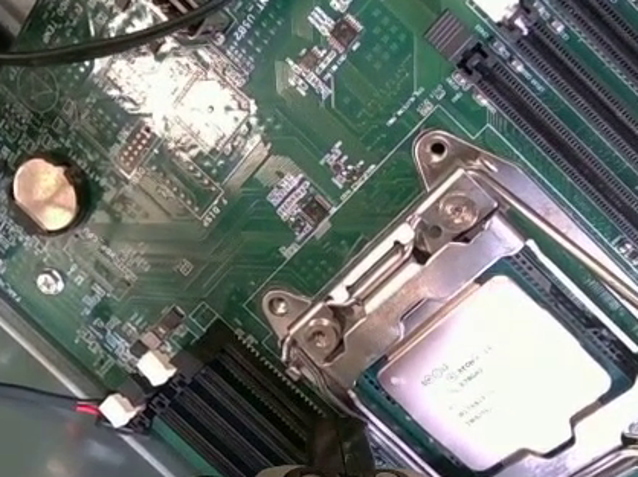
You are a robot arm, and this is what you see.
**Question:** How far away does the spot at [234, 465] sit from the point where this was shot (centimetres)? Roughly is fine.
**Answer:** 17 cm.

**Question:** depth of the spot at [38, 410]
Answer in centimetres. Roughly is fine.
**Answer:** 16 cm.

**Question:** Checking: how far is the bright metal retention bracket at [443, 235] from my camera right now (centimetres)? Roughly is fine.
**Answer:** 14 cm.

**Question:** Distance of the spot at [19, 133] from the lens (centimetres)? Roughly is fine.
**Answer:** 16 cm.

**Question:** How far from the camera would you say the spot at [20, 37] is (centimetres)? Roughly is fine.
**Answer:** 16 cm.

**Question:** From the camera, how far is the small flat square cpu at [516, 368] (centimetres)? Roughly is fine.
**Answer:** 14 cm.

